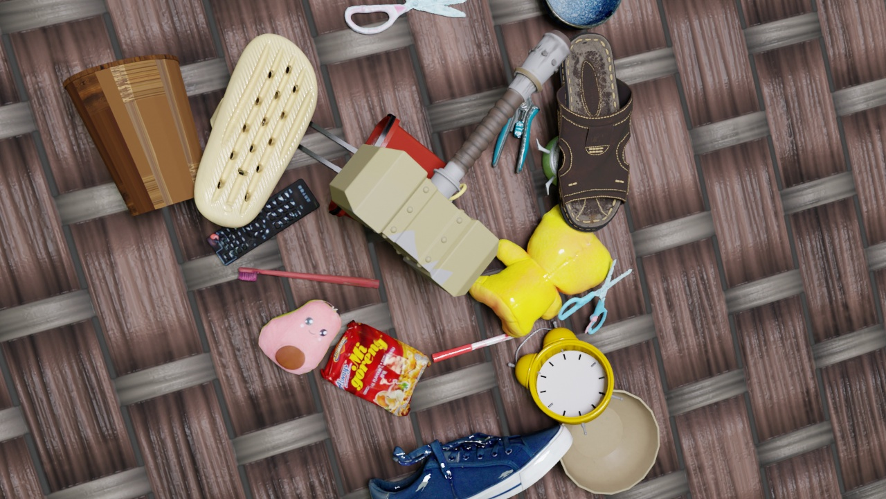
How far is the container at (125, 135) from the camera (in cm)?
78.2
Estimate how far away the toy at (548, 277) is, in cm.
88.0
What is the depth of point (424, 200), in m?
0.70
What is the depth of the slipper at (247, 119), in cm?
81.6
